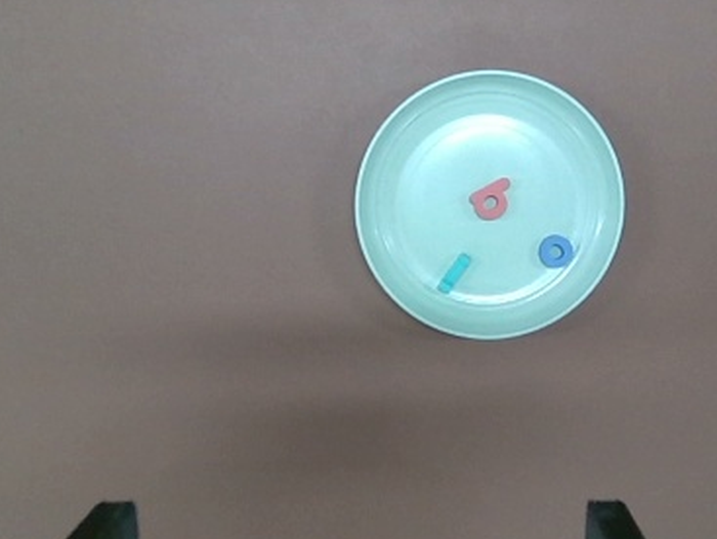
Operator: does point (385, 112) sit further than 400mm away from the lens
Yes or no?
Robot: yes
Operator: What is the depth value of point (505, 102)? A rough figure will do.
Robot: 548mm
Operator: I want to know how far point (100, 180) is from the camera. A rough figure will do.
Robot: 582mm
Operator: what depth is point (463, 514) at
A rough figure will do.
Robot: 614mm
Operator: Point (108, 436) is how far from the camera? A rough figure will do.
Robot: 615mm
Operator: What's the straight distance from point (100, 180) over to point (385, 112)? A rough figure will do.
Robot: 221mm
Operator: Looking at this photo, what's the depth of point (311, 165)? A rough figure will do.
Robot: 574mm
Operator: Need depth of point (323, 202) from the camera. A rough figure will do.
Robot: 578mm
